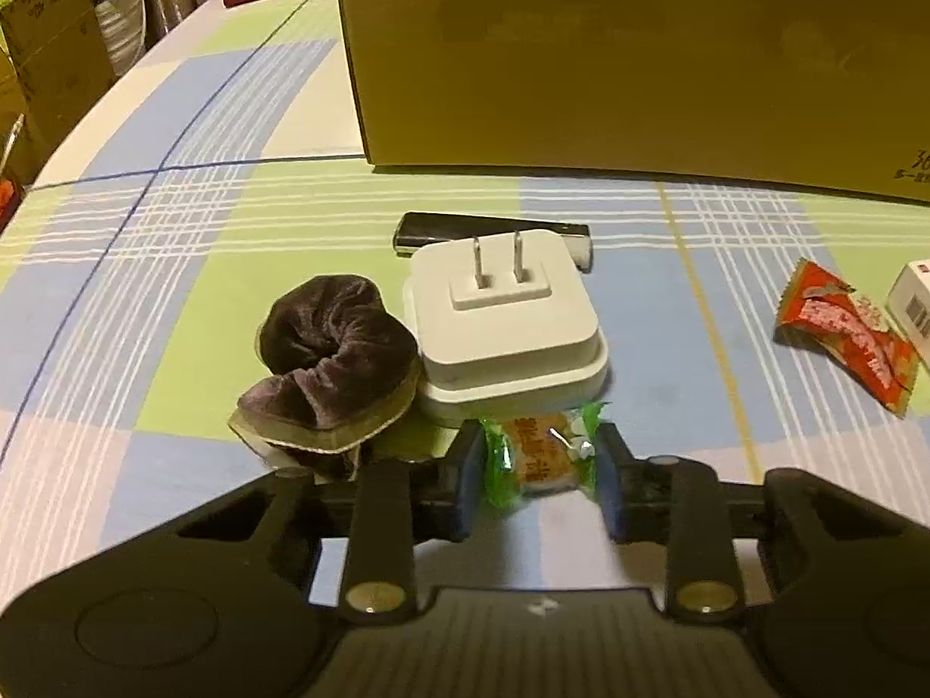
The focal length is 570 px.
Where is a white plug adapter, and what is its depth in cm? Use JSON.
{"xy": [508, 325], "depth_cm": 17.4}
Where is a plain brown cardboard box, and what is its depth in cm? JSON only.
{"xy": [664, 67], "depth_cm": 23.2}
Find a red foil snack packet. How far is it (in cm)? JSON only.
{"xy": [850, 333], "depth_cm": 19.3}
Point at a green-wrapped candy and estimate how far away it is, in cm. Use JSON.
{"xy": [540, 454], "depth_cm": 15.6}
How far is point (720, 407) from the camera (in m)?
0.19
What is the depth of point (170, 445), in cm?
16.7
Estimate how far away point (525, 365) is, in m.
0.17
